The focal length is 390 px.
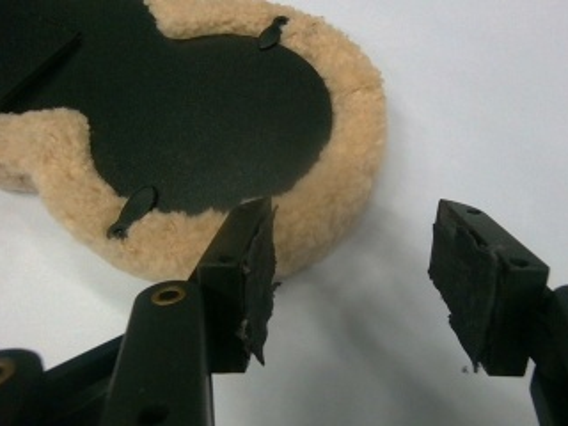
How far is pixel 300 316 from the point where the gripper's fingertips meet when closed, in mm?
39

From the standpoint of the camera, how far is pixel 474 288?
3.02 inches

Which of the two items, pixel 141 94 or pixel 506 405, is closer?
pixel 506 405

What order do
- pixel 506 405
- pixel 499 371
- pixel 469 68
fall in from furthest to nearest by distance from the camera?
pixel 469 68 → pixel 506 405 → pixel 499 371

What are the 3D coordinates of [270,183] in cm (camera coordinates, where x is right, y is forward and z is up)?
(-0.4, 12.8, 1.0)

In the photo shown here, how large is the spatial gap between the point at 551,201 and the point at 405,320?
3.23 inches

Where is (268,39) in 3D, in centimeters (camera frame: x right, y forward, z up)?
(-0.6, 16.2, 7.2)

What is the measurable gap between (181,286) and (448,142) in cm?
14.0

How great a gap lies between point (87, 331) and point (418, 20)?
21.6 cm

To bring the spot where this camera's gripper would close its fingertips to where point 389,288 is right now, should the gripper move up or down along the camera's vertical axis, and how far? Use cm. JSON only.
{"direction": "down", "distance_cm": 2.1}

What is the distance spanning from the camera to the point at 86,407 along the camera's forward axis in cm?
6.1

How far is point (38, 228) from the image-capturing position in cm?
15.7

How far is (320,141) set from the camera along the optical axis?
0.135 meters

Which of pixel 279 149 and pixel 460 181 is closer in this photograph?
pixel 279 149

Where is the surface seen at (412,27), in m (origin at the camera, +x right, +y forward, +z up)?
(0.071, 0.205, 0.102)

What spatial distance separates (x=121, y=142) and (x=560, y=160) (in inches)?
7.03

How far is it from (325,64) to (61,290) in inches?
5.08

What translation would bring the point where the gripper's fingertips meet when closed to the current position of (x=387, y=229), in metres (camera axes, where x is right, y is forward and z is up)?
(0.023, 0.036, 0.000)

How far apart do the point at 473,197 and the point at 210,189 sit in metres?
0.104

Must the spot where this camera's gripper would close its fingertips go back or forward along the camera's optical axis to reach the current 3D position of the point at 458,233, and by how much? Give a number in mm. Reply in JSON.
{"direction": "back", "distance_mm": 27}

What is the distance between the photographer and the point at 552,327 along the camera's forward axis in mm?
61

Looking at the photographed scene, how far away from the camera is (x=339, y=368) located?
12.5 centimetres

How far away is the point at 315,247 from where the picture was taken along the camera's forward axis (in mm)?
120

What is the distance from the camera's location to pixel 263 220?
0.278 ft

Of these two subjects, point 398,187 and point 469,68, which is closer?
point 398,187

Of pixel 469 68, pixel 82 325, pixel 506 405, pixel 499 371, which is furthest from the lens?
pixel 469 68

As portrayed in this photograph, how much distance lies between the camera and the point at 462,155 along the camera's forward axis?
0.163 meters
